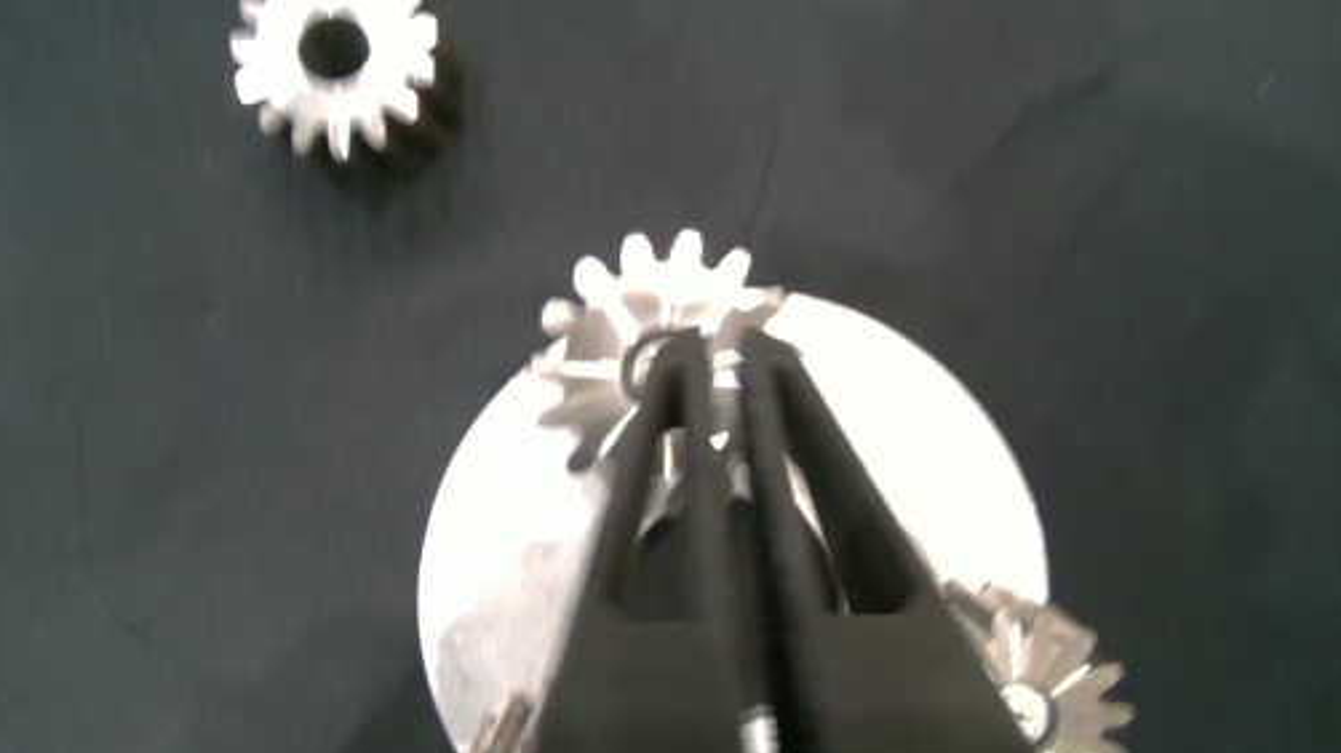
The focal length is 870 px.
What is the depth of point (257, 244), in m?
0.203
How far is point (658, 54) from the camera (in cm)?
19.9
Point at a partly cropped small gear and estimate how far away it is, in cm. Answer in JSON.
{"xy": [666, 297], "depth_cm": 15.5}
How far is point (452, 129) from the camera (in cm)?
20.1
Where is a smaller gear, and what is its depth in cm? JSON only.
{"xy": [1035, 644], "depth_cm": 14.9}
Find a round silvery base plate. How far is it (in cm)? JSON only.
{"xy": [516, 508], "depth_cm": 19.2}
